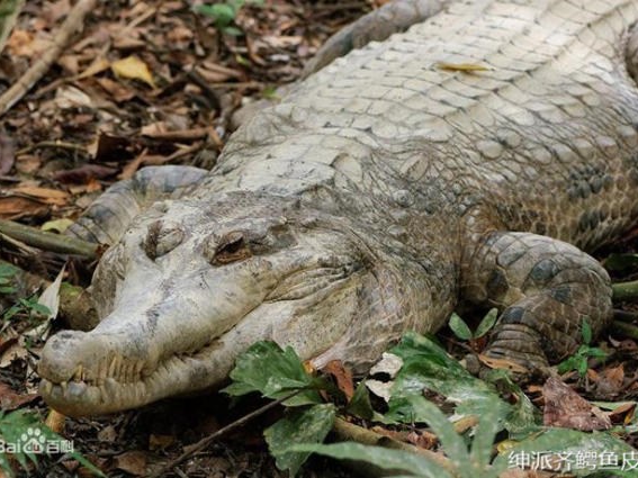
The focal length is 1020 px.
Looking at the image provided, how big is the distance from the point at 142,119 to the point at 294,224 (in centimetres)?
250

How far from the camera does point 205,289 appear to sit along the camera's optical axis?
116 inches

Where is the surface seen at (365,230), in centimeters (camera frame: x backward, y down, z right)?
(-357, -3, 16)

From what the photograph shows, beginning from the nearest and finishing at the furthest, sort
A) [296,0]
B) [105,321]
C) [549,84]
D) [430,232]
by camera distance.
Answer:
[105,321]
[430,232]
[549,84]
[296,0]

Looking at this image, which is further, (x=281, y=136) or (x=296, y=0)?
(x=296, y=0)

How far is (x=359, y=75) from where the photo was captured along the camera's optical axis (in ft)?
15.0

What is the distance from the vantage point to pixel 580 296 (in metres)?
3.74

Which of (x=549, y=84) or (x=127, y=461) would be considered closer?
(x=127, y=461)

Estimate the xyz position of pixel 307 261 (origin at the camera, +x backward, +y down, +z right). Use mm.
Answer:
(-3232, 71, -35)

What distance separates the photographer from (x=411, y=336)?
3147 millimetres

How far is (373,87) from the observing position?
436 centimetres

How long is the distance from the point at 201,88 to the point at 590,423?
3543 millimetres

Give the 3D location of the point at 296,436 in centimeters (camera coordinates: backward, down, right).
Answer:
(-284, 55, -6)

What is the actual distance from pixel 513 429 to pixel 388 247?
893 millimetres

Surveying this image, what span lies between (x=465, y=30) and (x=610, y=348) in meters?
1.81

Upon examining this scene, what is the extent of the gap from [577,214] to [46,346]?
251 centimetres

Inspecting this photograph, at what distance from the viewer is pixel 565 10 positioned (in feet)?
16.4

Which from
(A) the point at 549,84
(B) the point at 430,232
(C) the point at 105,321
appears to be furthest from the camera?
(A) the point at 549,84

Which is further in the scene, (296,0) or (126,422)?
(296,0)

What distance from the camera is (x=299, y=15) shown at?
7.11m

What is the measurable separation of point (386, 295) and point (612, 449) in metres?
0.99

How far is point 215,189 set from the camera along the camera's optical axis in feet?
12.3

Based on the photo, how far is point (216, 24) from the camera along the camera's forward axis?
6.33 metres
